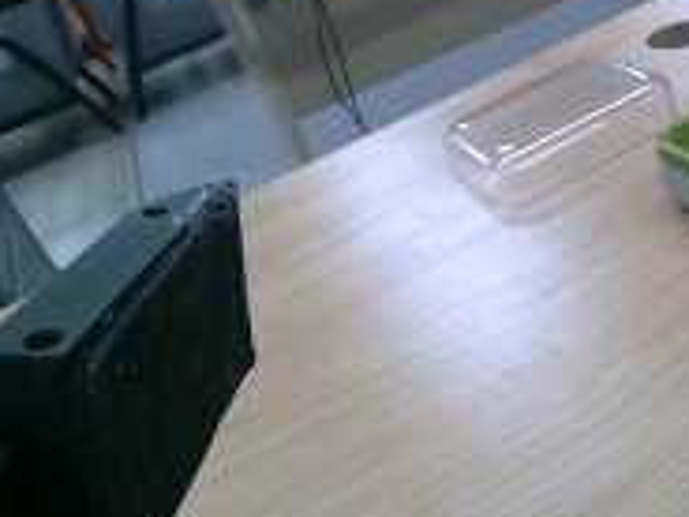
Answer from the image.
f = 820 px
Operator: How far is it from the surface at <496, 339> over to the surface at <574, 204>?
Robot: 10.8 cm.
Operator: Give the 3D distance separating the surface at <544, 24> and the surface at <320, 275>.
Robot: 123.3 cm.
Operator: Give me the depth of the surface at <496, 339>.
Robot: 37.1 cm.
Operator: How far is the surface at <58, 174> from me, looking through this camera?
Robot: 291.5 cm.
